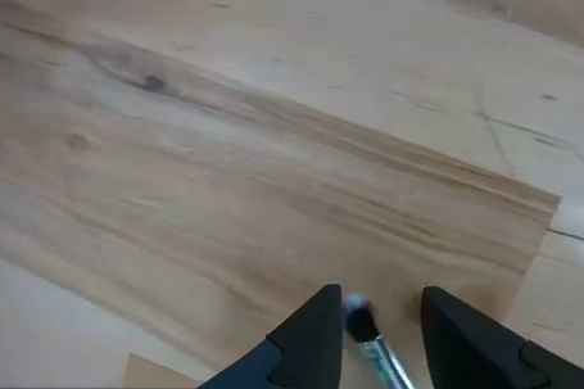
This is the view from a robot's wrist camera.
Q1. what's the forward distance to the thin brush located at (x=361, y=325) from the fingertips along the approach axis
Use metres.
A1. 0.005 m

